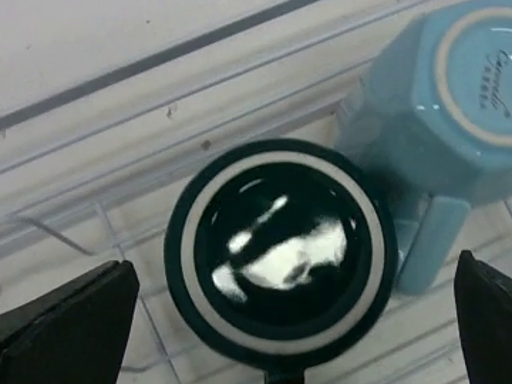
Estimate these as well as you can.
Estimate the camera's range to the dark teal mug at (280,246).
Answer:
approx. 19.1 cm
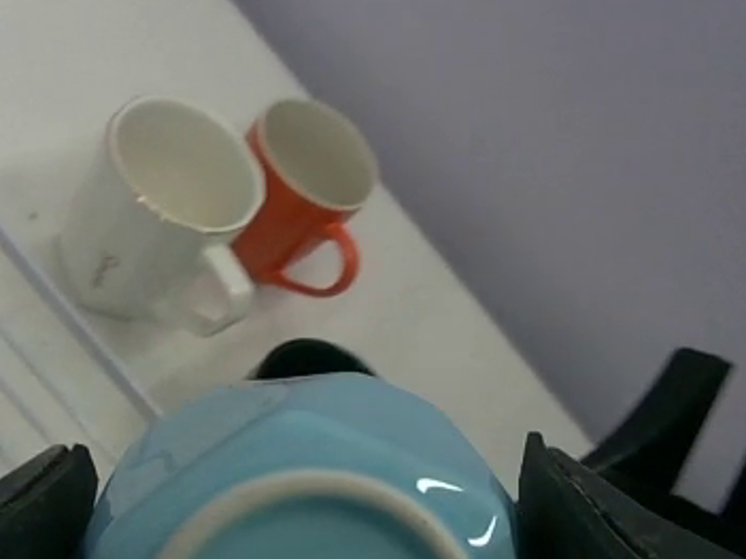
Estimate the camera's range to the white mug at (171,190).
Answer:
approx. 44.6 cm
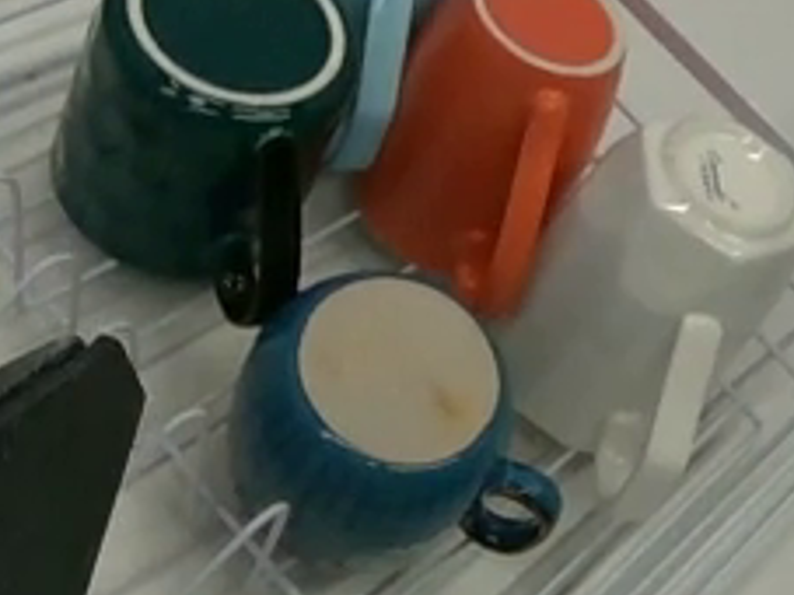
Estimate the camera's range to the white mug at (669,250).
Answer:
approx. 42.6 cm
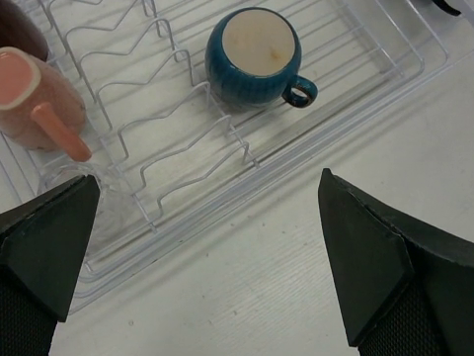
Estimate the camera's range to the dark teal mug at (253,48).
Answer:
approx. 32.0 cm
